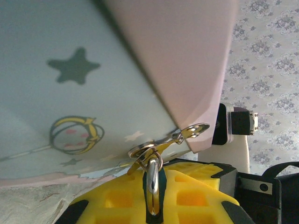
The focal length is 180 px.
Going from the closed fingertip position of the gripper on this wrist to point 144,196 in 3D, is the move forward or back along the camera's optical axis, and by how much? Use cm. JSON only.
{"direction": "back", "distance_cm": 2.5}

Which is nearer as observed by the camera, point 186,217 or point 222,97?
point 186,217

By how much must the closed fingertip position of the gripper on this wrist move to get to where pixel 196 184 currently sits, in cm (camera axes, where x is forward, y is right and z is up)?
(-1.9, 1.7, 0.6)

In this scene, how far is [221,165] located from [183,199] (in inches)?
3.90

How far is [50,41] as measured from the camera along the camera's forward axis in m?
0.032

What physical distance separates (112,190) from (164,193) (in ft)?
0.066

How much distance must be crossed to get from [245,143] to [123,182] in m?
0.143

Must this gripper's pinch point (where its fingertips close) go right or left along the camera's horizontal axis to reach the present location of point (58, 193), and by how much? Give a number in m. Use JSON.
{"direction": "left", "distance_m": 0.076}

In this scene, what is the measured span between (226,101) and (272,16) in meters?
0.272

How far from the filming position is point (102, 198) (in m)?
0.068

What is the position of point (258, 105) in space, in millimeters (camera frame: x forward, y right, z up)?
(568, 334, 21)

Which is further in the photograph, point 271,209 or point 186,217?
point 271,209

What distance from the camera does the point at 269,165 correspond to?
1.935ft

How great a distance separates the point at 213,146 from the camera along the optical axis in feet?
0.620

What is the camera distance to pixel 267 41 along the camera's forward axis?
1.747 feet

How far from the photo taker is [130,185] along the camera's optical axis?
73mm

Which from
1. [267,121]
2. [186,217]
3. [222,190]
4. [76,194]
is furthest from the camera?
[267,121]

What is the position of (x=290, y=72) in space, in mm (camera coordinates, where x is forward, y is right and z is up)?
(532, 405, 117)

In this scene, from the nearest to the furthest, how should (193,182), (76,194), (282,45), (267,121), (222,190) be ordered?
1. (193,182)
2. (222,190)
3. (76,194)
4. (282,45)
5. (267,121)

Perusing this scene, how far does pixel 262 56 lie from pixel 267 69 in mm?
40

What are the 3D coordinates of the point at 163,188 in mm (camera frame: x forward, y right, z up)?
(72, 5, -30)

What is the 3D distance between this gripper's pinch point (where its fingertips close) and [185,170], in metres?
0.048

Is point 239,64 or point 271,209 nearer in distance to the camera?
point 271,209

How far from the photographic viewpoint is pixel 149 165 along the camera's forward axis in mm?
68

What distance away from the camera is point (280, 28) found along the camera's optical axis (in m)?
0.518

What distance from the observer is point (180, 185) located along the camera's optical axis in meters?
0.073
